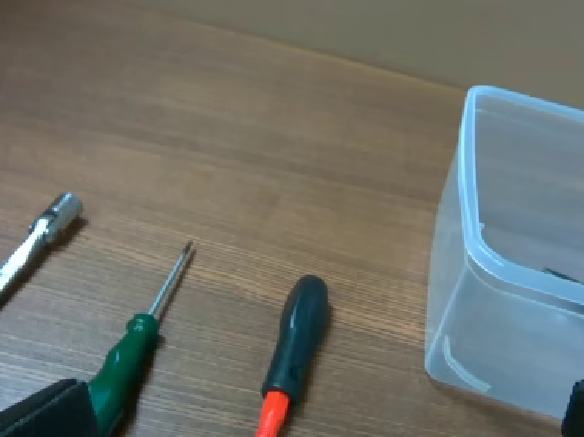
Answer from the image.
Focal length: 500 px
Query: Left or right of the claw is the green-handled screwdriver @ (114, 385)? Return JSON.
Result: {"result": "left"}
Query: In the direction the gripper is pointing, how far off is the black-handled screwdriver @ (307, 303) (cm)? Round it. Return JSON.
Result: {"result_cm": 15}
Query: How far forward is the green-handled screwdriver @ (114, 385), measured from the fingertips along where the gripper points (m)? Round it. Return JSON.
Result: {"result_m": 0.10}
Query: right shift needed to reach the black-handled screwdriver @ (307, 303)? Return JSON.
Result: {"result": false}
